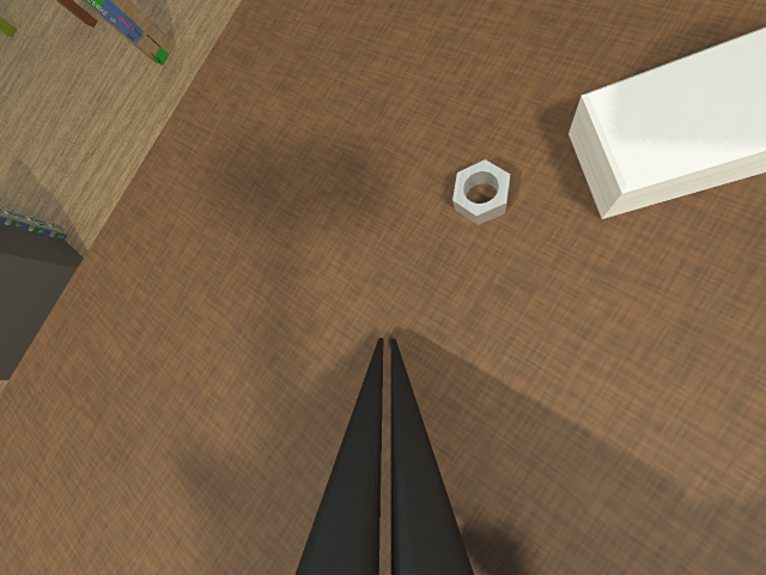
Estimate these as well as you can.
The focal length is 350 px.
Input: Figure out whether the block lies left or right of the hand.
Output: right
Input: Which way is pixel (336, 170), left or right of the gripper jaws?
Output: left
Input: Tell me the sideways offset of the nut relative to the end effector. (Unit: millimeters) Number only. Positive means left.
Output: -36
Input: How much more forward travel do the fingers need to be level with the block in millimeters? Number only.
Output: 21
